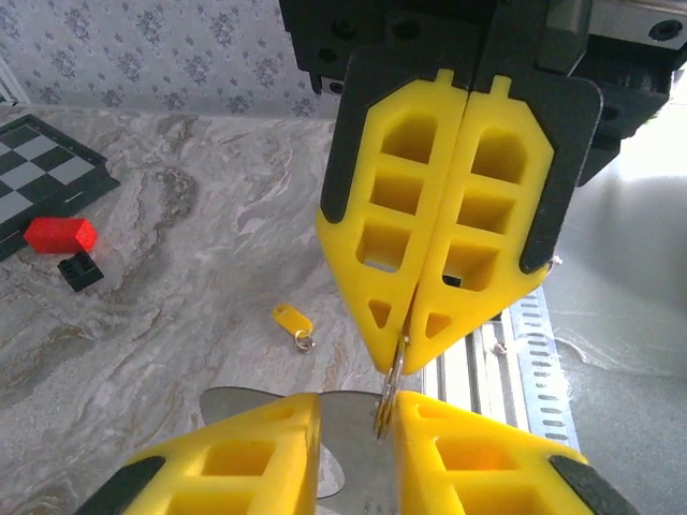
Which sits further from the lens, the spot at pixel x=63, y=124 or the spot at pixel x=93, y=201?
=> The spot at pixel x=63, y=124.
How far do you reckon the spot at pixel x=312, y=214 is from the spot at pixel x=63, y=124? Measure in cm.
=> 44.1 cm.
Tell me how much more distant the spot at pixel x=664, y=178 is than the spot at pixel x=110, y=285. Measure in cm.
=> 11.7 cm.
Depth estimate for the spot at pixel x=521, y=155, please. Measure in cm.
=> 8.8 cm.
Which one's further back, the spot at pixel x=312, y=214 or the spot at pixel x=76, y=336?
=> The spot at pixel x=312, y=214.
